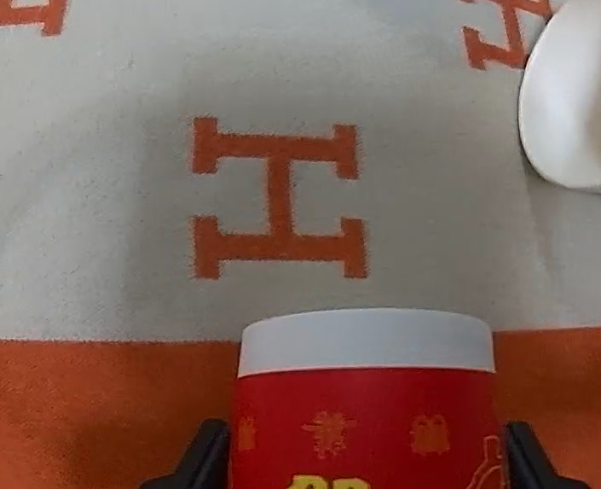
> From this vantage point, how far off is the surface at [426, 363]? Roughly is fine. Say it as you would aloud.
Eight centimetres
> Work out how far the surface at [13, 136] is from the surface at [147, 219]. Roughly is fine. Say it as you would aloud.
Five centimetres
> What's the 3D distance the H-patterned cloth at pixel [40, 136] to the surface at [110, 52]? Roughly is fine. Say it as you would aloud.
Three centimetres
